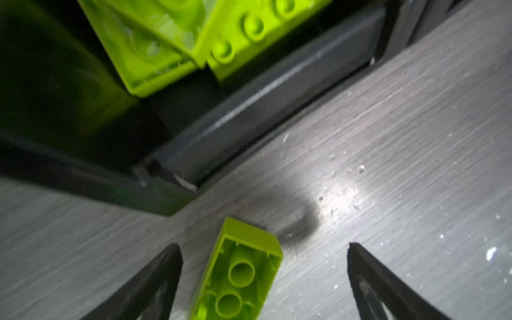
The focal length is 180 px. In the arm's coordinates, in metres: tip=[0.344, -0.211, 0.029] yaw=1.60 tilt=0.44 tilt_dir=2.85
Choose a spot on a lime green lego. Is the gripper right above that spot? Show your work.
Lime green lego: at (246, 258)
Spot straight below the gripper: (261, 254)
Offset right in the image ≈ -0.009 m
Offset up in the image ≈ 0.004 m
Image right, in the arm's axes = (cos(yaw), sin(yaw)) = (cos(1.60), sin(1.60)) = (-0.029, 1.000)
Image up, in the arm's axes = (-sin(yaw), cos(yaw)) = (-1.000, -0.029)
Move = offset right * image right + offset up * image up = -0.009 * (-0.029, 1.000) + 0.004 * (-1.000, -0.029) = (-0.004, -0.009) m
Goal = tip + move = (0.344, -0.211) + (-0.004, -0.009) = (0.340, -0.220) m
Distance to move = sqrt((-0.004)^2 + (-0.009)^2) = 0.010 m
Lined up (within 0.02 m)? 0.010 < 0.02, so yes
